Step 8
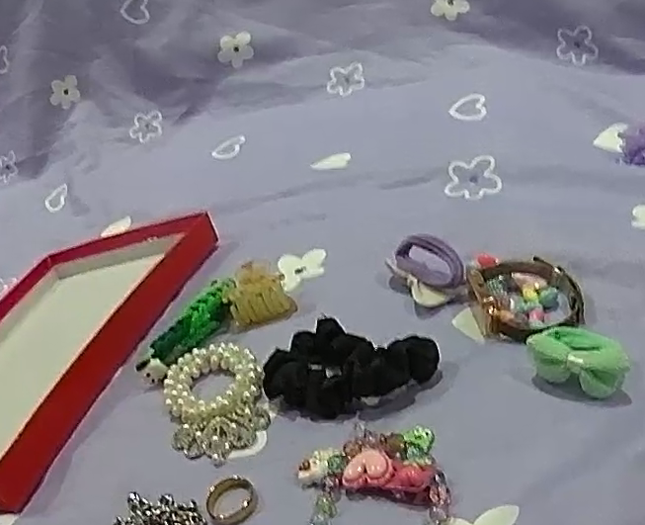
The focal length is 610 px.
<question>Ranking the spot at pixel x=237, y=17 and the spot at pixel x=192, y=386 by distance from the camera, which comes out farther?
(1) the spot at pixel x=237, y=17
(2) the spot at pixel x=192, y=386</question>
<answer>(1)</answer>
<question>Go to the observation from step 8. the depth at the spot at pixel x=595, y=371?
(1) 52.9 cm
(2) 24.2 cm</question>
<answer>(2)</answer>
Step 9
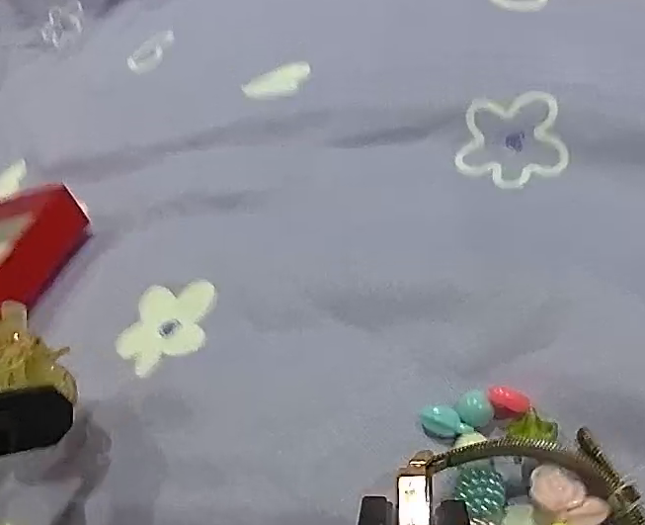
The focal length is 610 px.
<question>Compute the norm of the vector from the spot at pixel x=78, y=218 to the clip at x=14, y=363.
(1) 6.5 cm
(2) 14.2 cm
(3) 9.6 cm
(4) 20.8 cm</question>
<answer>(2)</answer>
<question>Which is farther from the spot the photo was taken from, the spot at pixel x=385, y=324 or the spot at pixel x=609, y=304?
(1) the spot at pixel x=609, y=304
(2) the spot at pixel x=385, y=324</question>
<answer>(2)</answer>
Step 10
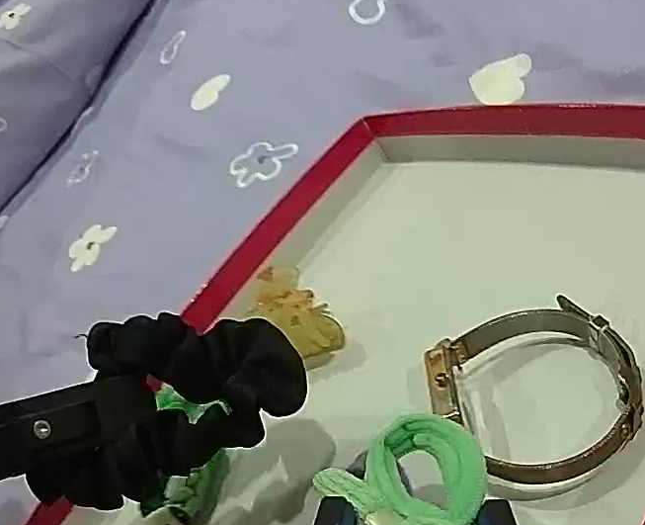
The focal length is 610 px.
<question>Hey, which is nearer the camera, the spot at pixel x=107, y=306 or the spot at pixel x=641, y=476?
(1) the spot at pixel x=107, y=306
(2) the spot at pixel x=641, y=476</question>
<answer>(2)</answer>
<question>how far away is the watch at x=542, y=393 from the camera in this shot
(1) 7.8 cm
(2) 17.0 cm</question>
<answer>(2)</answer>
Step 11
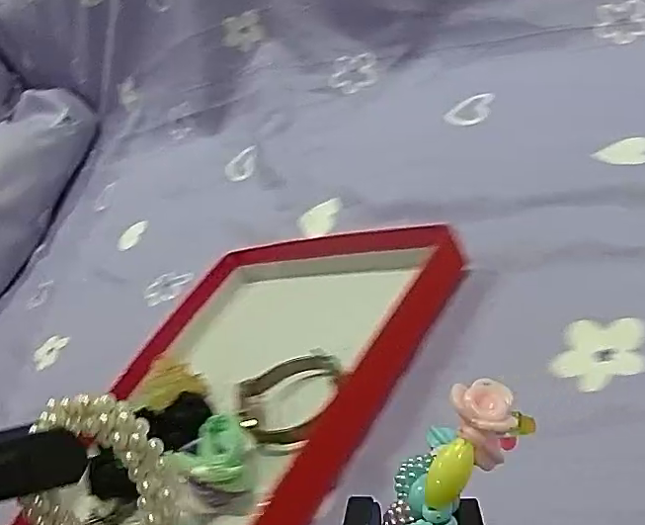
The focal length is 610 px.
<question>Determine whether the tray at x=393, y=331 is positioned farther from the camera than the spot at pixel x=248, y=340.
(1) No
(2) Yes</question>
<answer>(1)</answer>
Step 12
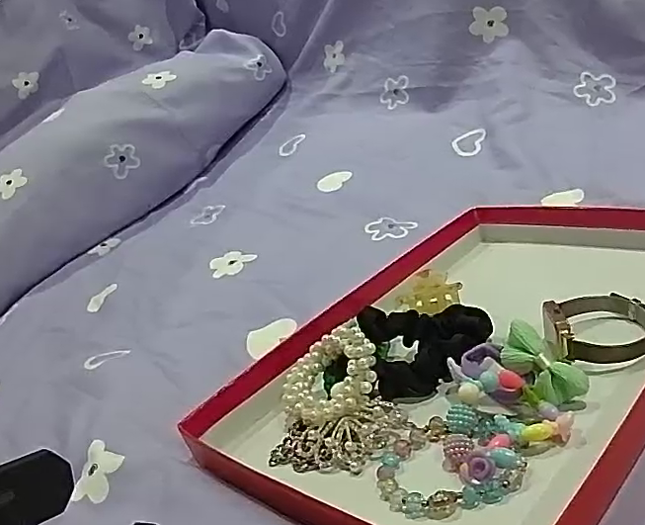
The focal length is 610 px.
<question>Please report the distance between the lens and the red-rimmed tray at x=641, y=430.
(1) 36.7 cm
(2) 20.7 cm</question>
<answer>(2)</answer>
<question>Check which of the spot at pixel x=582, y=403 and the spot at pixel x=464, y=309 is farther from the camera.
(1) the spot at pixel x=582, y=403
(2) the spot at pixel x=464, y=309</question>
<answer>(2)</answer>
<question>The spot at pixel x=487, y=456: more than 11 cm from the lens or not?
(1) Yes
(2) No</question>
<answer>(1)</answer>
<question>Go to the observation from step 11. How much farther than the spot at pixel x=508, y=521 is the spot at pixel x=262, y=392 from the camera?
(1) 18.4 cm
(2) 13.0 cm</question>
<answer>(2)</answer>
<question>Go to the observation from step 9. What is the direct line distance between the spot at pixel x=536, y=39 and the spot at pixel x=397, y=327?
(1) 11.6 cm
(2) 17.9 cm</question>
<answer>(2)</answer>
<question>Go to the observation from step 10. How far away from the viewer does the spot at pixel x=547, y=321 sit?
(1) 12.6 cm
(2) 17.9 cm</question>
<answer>(2)</answer>
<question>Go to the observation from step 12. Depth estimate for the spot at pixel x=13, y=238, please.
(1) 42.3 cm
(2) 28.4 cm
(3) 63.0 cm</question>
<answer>(3)</answer>
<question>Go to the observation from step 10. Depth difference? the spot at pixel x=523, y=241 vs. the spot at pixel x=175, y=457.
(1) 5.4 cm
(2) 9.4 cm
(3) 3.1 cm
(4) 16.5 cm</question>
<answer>(1)</answer>
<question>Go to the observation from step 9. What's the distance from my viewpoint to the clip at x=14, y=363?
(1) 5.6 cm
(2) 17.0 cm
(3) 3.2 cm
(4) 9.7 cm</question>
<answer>(2)</answer>
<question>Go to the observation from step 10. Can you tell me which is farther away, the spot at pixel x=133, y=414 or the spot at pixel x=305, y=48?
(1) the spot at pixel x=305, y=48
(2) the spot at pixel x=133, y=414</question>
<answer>(1)</answer>
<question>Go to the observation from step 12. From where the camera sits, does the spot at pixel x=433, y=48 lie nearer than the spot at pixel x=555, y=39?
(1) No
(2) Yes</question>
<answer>(1)</answer>
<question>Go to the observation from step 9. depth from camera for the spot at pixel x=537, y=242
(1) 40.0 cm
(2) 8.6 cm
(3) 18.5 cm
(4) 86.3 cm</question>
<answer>(3)</answer>
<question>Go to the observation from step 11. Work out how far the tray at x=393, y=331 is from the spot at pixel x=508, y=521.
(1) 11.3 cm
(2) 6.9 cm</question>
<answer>(1)</answer>
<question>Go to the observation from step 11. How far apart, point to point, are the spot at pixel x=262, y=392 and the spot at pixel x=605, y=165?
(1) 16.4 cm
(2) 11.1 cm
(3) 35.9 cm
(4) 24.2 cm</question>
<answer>(4)</answer>
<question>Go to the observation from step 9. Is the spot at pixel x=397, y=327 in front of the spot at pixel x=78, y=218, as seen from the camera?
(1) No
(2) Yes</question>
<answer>(2)</answer>
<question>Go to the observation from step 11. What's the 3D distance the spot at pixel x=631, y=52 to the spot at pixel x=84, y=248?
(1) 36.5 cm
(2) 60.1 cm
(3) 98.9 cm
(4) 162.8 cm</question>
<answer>(2)</answer>
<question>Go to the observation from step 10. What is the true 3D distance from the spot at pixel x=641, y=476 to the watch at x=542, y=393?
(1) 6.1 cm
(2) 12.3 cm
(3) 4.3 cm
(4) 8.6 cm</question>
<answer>(3)</answer>
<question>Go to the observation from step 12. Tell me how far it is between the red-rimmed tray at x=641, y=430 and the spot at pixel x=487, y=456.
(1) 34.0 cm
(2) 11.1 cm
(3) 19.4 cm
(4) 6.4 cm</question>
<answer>(4)</answer>
